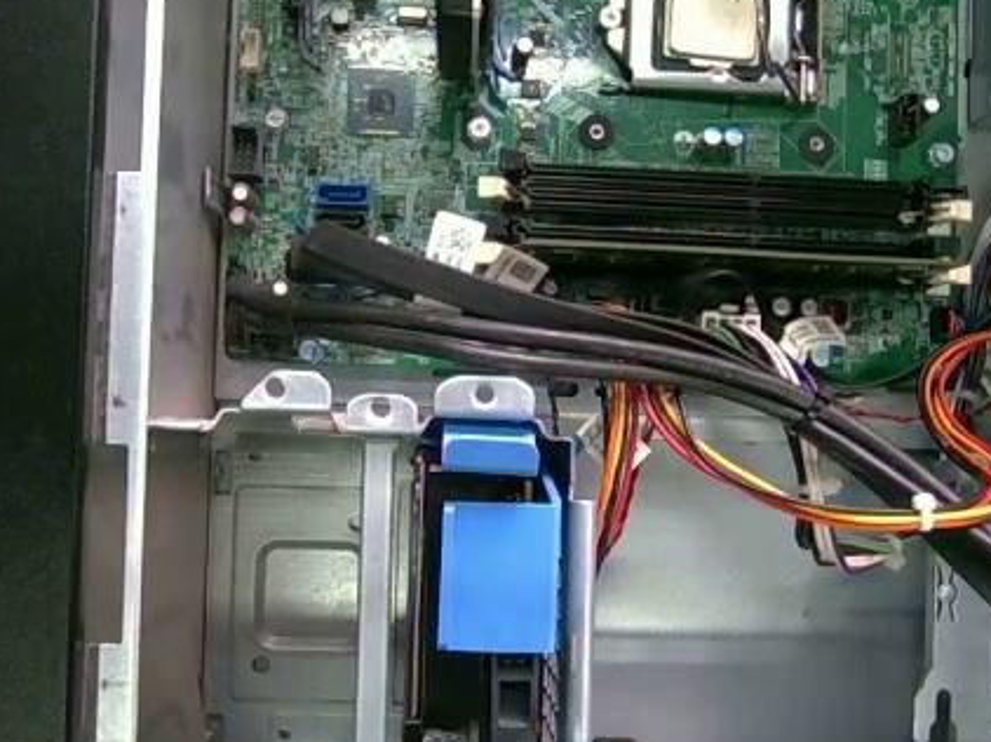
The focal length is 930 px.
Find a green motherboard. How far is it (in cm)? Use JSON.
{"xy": [341, 92], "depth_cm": 30.5}
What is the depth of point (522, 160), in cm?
29.0
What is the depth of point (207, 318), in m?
0.29
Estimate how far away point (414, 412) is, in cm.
16.2
